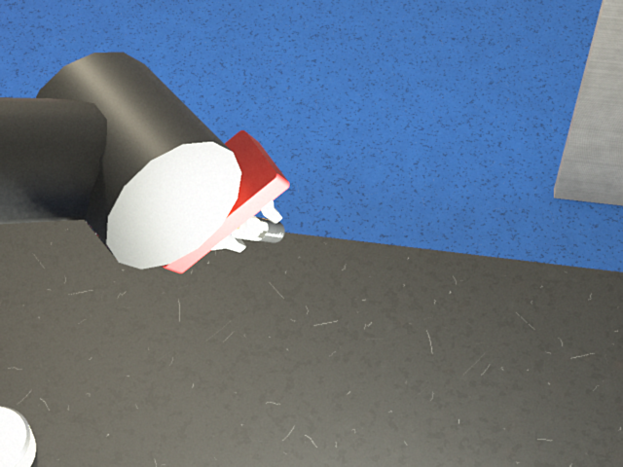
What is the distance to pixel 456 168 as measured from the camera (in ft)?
7.87

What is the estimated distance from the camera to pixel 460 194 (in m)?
2.35

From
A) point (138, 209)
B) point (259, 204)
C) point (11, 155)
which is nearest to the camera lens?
point (11, 155)

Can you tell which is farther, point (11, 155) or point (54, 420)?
point (54, 420)

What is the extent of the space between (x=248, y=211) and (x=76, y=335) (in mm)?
550

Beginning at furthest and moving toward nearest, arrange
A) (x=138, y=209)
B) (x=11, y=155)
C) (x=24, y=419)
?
(x=24, y=419) → (x=138, y=209) → (x=11, y=155)

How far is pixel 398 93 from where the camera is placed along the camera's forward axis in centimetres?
256.7

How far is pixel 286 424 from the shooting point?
44.15 inches

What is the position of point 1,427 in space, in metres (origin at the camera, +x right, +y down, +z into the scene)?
(-0.320, 0.201, 1.078)

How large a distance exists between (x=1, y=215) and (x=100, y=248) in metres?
0.75

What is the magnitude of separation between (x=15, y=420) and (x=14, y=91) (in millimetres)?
1637

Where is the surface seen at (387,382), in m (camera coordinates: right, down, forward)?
(0.085, 0.165, 1.156)

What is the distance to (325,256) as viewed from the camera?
4.185ft

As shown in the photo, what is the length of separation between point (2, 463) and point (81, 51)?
1.79m

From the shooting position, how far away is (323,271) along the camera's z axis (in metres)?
1.26

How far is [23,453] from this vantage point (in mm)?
1062

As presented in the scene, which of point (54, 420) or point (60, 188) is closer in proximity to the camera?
point (60, 188)

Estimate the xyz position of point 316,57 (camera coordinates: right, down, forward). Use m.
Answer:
(0.014, -0.447, 2.657)

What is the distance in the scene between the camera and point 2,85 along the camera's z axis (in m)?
2.59

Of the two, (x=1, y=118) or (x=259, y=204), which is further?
(x=259, y=204)

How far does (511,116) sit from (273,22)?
68.5 cm

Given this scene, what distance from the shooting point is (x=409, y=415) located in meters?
1.13

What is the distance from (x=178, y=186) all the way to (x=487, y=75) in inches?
84.34
